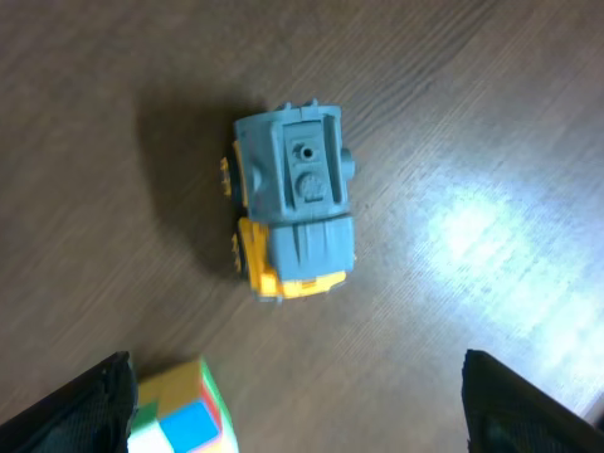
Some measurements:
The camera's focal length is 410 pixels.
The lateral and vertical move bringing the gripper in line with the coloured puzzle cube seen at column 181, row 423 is 0.053 m to the left and 0.102 m down.
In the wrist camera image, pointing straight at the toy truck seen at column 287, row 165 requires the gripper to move up.
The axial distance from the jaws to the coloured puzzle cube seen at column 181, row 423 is 0.070 m.
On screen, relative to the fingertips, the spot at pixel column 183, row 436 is lower.
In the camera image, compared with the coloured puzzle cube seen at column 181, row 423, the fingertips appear higher.
